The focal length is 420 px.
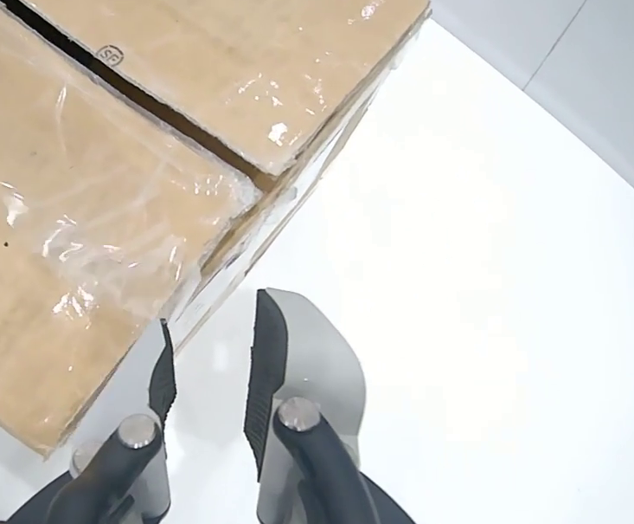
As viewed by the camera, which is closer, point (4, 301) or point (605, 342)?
point (4, 301)

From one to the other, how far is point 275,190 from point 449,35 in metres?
0.329

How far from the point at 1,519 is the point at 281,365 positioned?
289 millimetres

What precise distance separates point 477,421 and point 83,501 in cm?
33.1

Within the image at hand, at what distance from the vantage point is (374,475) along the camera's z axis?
310 mm

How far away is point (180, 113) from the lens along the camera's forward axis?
152 mm

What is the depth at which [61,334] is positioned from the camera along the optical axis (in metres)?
0.128

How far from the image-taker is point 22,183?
133 millimetres

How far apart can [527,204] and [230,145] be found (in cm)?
32.0

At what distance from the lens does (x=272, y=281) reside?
0.322 meters

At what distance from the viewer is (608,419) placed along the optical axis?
370 millimetres

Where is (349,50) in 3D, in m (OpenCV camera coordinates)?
(0.013, -0.085, 0.180)

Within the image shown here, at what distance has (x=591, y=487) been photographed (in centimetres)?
35.2

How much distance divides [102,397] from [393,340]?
0.276m

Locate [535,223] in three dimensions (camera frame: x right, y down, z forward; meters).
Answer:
(0.183, -0.031, 0.394)

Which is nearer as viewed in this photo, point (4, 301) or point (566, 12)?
point (4, 301)

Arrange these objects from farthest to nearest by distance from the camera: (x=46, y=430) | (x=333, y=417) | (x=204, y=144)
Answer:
1. (x=204, y=144)
2. (x=46, y=430)
3. (x=333, y=417)

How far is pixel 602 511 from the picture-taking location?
0.350 m

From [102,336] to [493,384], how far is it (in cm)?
31.1

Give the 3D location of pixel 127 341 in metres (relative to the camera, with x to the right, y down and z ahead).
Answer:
(-0.063, 0.027, 0.132)

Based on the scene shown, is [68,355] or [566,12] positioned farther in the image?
[566,12]

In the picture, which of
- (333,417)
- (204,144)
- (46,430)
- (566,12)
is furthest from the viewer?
(566,12)

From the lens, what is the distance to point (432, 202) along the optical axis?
37.3cm
